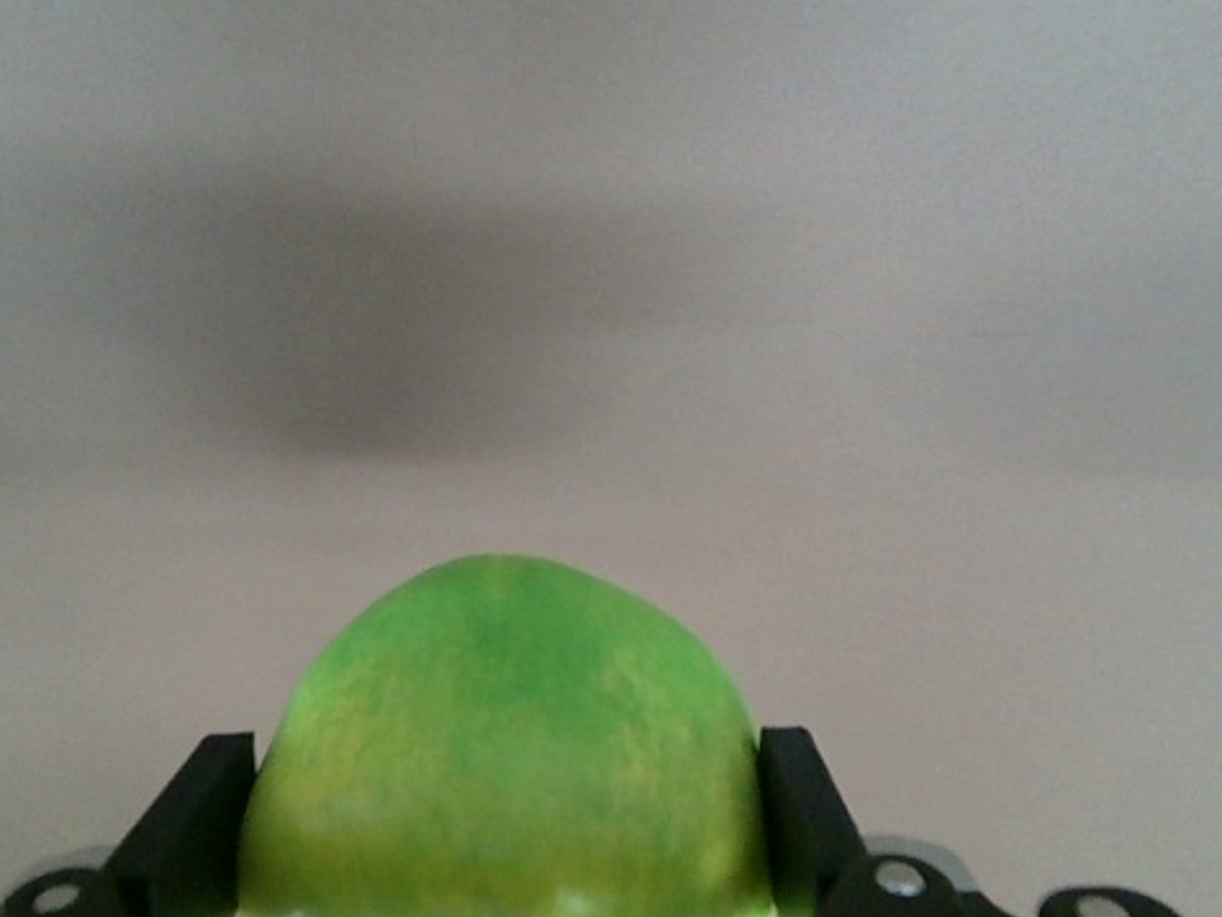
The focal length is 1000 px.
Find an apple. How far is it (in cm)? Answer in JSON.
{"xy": [507, 802], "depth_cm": 12.6}
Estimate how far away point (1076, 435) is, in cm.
34.5
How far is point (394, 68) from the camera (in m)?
0.300
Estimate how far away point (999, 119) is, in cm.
29.2
